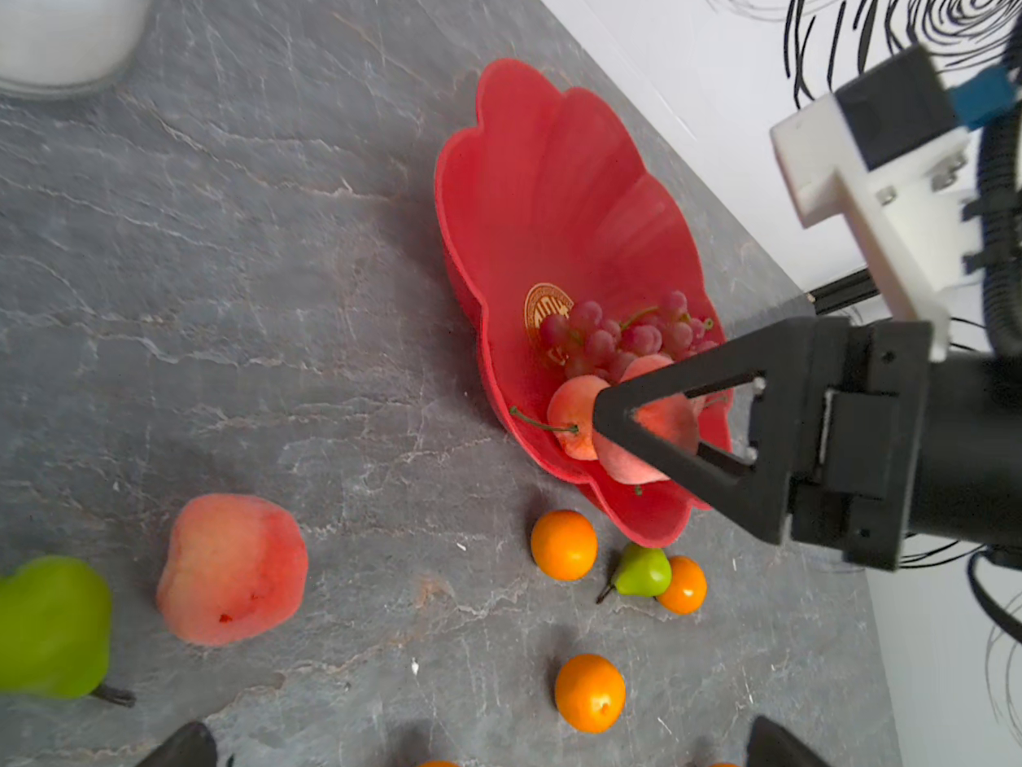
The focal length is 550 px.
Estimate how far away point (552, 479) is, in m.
0.306
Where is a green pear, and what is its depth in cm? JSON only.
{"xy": [30, 631], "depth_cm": 12.6}
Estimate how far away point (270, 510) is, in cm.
16.5
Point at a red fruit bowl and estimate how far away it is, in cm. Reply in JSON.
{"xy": [562, 227], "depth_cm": 36.2}
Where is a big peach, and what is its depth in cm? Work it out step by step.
Location: (231, 586)
Endpoints: (168, 557), (303, 587)
Span in the image = √((303 − 168)² + (587 − 557)²) = 138 px
Actual span ≈ 3.8 cm
Depth = focal length × actual span ÷ span in the image = 550 × 3.8 ÷ 138 = 15.1 cm
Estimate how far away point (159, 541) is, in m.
0.172
